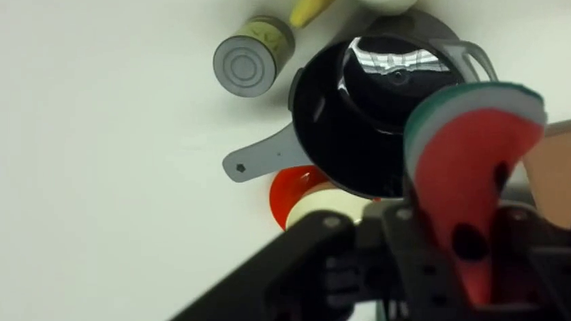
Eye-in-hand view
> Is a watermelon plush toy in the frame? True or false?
true
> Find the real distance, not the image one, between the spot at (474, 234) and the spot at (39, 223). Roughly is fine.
51 cm
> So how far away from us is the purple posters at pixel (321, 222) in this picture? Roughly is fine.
not visible
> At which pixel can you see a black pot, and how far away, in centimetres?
(337, 120), 37 cm
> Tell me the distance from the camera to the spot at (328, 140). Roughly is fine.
35 cm
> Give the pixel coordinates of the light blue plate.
no light blue plate visible
